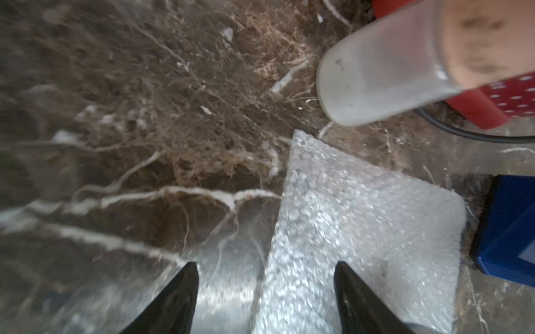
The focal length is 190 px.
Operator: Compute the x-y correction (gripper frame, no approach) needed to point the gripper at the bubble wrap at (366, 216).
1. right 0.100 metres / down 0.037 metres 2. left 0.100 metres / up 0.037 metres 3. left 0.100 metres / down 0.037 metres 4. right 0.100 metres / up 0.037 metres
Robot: 1.
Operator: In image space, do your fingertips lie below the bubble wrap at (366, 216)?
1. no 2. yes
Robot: 2.
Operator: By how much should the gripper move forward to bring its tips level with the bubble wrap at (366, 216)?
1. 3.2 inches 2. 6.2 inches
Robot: 1.
